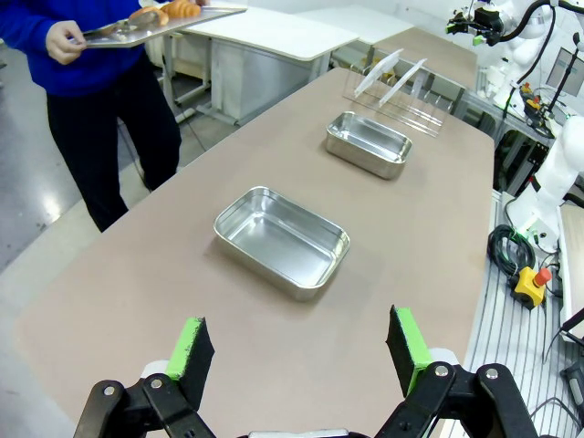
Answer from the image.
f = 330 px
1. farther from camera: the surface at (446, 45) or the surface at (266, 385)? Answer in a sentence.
The surface at (446, 45) is more distant.
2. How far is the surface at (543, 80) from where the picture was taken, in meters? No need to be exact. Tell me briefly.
Roughly 1.8 m from the viewpoint.
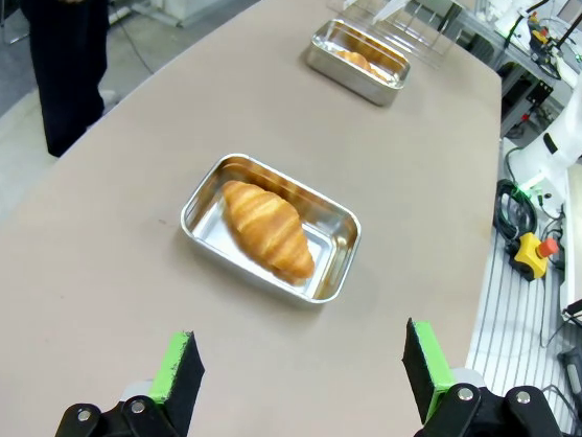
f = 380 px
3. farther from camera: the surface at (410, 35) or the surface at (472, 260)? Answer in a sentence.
The surface at (410, 35) is more distant.
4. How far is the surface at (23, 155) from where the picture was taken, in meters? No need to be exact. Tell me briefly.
Roughly 1.3 m from the viewpoint.
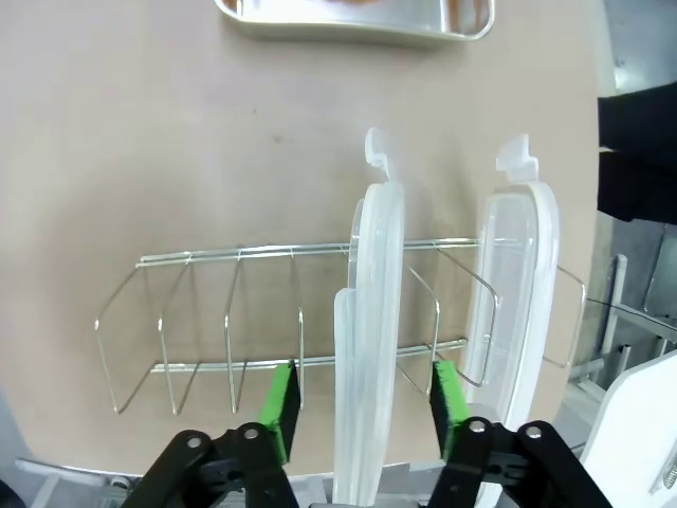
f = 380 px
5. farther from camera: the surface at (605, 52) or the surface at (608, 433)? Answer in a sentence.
The surface at (605, 52) is more distant.
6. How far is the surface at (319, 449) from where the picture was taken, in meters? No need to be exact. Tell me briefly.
Roughly 0.3 m from the viewpoint.
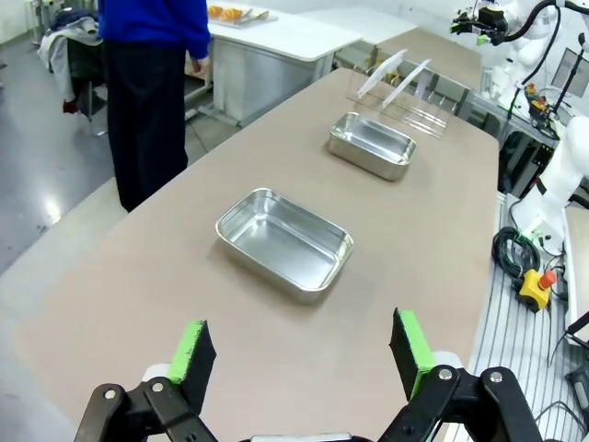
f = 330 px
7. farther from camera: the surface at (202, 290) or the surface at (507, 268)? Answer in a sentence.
The surface at (507, 268) is more distant.
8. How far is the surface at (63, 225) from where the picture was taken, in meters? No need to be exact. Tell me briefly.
Roughly 1.5 m from the viewpoint.
